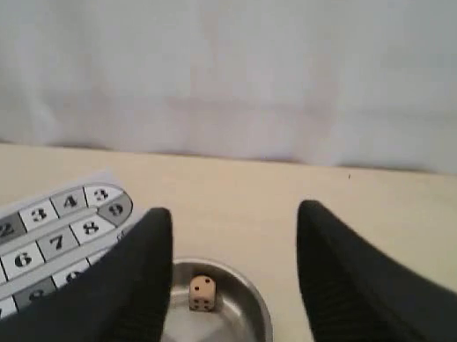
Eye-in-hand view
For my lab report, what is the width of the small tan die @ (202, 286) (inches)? Around 1.1 in across.
